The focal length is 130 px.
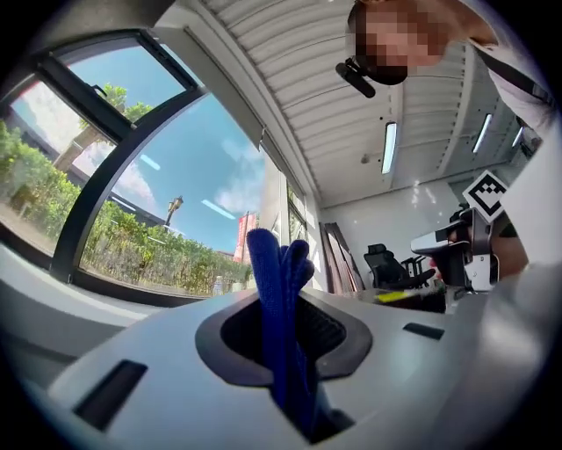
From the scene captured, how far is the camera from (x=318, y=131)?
2.077 meters

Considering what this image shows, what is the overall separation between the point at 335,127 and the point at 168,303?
2.975 m

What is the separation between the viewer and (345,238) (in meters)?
3.224

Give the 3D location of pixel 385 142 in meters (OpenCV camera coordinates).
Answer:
(1.898, -1.421, 1.787)

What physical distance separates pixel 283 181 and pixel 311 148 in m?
0.972

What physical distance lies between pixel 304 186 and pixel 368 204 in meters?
1.959

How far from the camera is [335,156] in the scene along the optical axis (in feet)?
8.288

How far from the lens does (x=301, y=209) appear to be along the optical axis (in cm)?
286.7

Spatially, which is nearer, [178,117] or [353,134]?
[178,117]

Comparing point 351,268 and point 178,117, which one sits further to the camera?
point 351,268

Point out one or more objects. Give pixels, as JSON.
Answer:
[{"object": "cloth", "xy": [279, 317]}]

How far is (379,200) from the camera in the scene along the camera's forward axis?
3158 millimetres

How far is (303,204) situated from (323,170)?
948mm

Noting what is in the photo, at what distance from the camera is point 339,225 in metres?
3.442

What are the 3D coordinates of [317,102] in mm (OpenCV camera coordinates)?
(593, -1881, 1623)

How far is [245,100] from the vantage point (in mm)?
1354

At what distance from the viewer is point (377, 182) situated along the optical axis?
3101 mm

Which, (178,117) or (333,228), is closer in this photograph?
(178,117)
